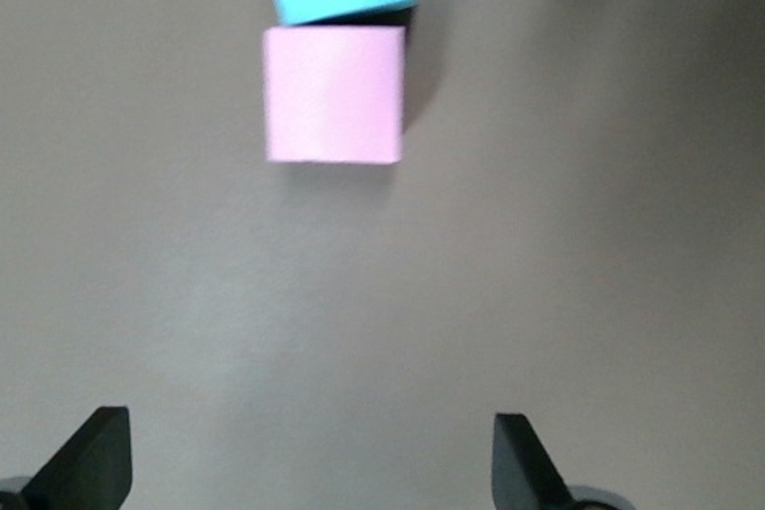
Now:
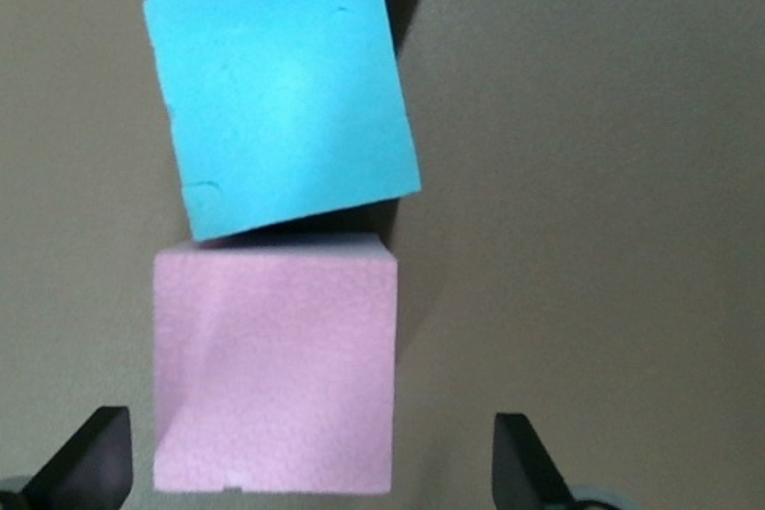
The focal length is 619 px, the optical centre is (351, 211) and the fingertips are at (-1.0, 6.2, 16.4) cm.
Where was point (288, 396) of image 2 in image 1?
[340, 107]
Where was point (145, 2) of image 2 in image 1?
out of view
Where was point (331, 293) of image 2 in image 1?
[361, 50]
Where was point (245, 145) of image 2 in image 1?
out of view
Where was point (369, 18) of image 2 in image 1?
out of view
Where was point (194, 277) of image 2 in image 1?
[284, 41]
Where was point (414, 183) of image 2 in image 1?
out of view
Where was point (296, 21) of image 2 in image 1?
out of view
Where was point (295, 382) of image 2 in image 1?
[345, 99]
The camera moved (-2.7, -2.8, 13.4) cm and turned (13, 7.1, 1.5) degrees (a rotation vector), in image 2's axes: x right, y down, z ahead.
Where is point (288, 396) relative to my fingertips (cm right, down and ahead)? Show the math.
In image 1: (340, 107)
Lens distortion: small
With the camera's turn undone = (340, 107) rotated by (-13, -7.1, -1.5) degrees = (262, 250)
Disparity in y = 250 - 396 = -146 px
Pixels from centre = 250 - 211 = 39 px
Depth = (focal length * move down - pixels from centre * move ahead) / disparity = (619 * (-2.8) - 39 * 13.4) / (-146) = (-1733.2 - 522.6) / (-146) = -2255.8 / (-146) = 15.5 cm
Right of the camera = (x - centre x) * depth / focal length = (288 - 351) * 15.5 / 619 = -1.6 cm
Down from the camera = (y - centre y) * depth / focal length = (396 - 211) * 15.5 / 619 = 4.6 cm
Offset = (right, down, depth) - fingertips = (-1.6, 4.6, 15.5) - (-1.0, 6.2, 16.4) = (-0.6, -1.6, -0.9) cm
Is that point where the fingertips would close? maybe
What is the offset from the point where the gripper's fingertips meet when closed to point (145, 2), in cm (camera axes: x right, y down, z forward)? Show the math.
In image 1: out of view, so can't triangulate
Depth by eye ≈ 15.1 cm
Right of the camera = (x - centre x) * depth / focal length = (145 - 351) * 15.1 / 619 = -5.0 cm
Down from the camera = (y - centre y) * depth / focal length = (2 - 211) * 15.1 / 619 = -5.1 cm
Offset = (right, down, depth) - fingertips = (-5.0, -5.1, 15.1) - (-1.0, 6.2, 16.4) = (-4.0, -11.3, -1.3) cm
Is that point where the fingertips would close? no
